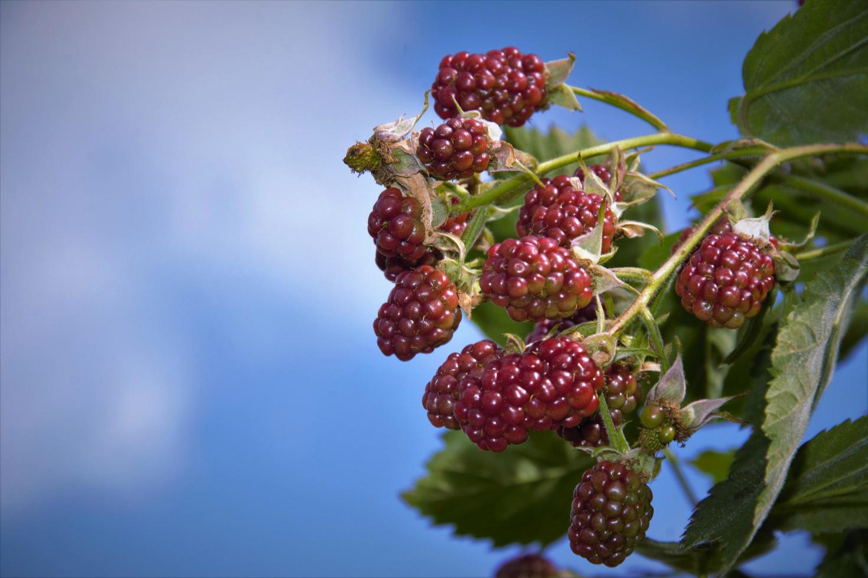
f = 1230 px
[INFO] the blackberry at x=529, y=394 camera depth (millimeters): 207
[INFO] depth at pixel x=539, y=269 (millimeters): 209
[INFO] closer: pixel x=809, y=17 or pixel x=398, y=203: pixel x=398, y=203
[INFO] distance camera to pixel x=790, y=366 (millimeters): 220
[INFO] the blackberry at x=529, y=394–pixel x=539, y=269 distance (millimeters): 21
